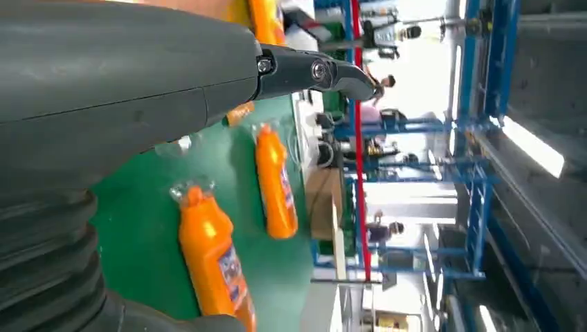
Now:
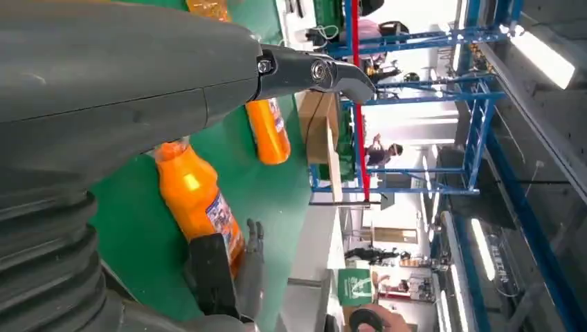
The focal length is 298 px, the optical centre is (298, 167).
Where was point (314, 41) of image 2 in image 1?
[323, 126]
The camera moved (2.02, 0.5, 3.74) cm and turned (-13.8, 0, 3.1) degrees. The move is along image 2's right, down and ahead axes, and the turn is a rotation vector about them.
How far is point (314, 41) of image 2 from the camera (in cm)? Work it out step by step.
In image 1: (323, 126)
Lens distortion: small
Without the rotation = (323, 126) rotated by (13.8, 0, -3.1) degrees = (320, 47)
Disparity in x = 320 - 314 = 6 px, too small to triangulate
Depth by eye ~ 91.8 cm
